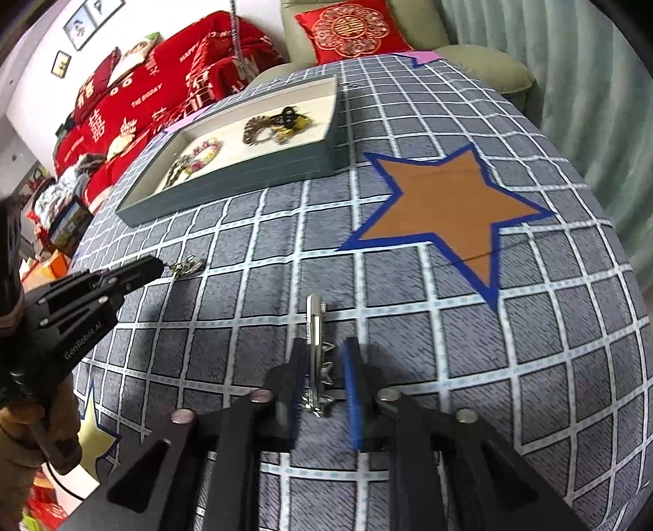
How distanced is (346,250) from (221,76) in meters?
1.037

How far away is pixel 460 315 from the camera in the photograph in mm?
122

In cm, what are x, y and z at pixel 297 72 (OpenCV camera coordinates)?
(-6.3, -44.9, 47.6)

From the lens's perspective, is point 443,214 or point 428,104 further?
point 428,104

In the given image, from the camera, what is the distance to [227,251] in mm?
194

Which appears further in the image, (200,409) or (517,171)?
(517,171)

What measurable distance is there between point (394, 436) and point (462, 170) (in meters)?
0.194

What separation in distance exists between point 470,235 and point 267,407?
147 mm

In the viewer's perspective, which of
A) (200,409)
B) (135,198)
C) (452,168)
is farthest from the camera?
(135,198)

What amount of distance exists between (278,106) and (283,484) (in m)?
0.430

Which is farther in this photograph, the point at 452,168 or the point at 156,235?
the point at 156,235

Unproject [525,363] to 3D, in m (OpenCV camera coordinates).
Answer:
(0.103, 0.048, 0.097)

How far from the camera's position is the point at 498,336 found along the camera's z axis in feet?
0.358

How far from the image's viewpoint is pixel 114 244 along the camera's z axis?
0.278m

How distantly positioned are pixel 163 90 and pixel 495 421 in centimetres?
202.3

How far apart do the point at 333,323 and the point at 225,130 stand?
36.1cm

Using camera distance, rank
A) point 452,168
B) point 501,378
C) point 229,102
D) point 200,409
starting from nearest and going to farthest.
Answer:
point 501,378 → point 200,409 → point 452,168 → point 229,102

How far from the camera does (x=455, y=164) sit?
0.603 feet

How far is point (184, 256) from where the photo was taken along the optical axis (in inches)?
8.16

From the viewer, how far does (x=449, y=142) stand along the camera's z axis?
0.661 ft

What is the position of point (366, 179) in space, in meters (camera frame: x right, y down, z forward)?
(0.031, -0.067, 0.194)

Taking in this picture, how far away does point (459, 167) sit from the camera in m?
0.181

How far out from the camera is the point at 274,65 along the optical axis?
3.844ft
